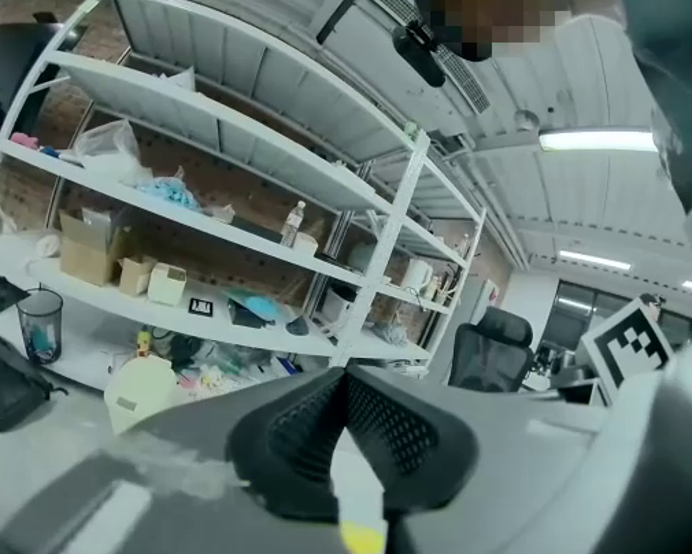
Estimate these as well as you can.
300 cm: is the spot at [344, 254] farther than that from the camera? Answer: nope
